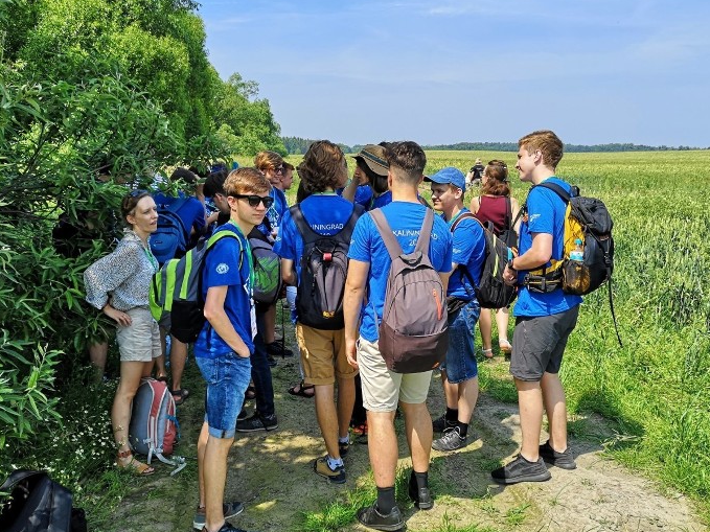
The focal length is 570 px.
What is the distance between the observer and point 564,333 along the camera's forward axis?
430 centimetres

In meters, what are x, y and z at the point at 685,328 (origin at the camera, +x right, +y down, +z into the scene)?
(4.09, 0.78, 7.07)

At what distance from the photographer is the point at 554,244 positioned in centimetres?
412

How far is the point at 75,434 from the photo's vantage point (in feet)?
14.8

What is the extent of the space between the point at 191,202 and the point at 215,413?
10.1 ft

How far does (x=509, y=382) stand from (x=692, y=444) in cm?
206

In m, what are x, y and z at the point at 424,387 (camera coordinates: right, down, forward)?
(0.47, 0.83, 3.83)

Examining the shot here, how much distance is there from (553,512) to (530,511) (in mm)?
160

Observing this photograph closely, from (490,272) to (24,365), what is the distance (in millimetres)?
3716

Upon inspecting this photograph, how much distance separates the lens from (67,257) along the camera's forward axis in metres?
4.55

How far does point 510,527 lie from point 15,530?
3.08 metres

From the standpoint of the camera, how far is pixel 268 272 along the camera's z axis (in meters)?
4.66

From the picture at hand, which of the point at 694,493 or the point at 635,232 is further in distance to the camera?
the point at 635,232

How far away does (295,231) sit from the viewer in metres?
4.84

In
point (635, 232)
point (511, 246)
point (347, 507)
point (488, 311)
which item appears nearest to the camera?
point (347, 507)

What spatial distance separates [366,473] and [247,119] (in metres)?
69.3

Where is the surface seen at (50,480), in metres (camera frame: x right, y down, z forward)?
(-1.82, 1.28, 3.29)

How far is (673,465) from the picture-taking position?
4.48 m

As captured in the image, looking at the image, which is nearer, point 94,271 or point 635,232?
point 94,271

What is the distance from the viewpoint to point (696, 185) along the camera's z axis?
33377 millimetres

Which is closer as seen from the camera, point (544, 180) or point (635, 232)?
point (544, 180)

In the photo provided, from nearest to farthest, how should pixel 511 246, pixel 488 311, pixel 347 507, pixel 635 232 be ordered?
pixel 347 507, pixel 511 246, pixel 488 311, pixel 635 232

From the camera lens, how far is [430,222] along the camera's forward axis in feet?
12.0
